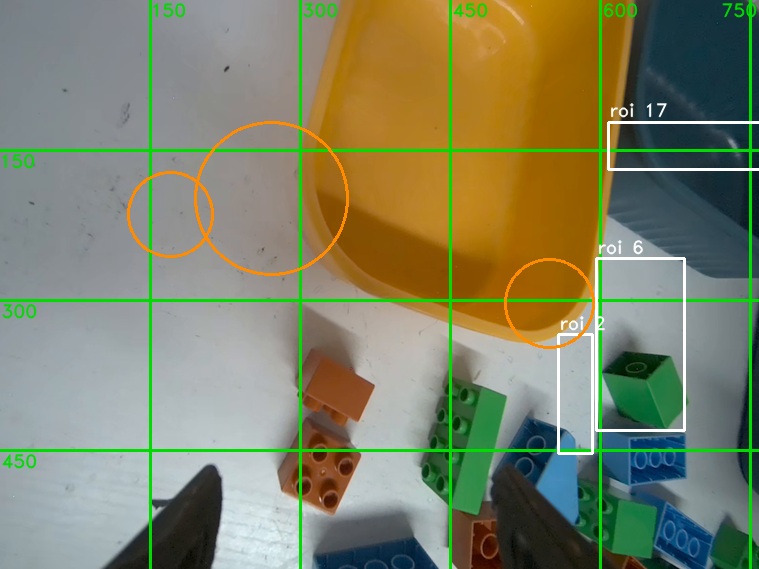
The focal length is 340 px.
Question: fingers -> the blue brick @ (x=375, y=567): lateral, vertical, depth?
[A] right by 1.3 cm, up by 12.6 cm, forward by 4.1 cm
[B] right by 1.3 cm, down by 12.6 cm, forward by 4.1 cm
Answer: B

